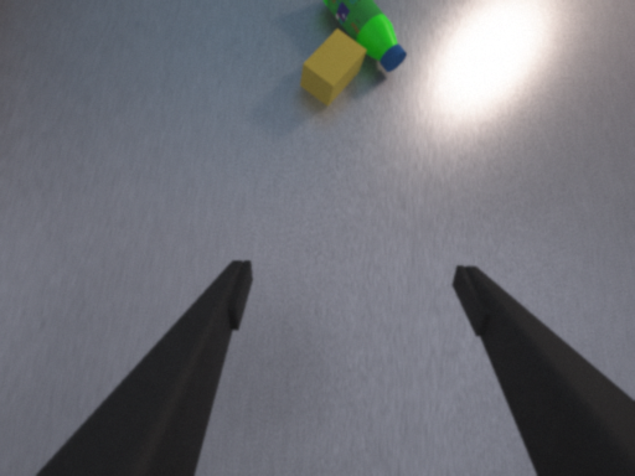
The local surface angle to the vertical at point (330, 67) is 90°.
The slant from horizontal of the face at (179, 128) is 0°.
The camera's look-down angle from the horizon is 73°.
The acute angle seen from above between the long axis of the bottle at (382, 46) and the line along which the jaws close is 53°.
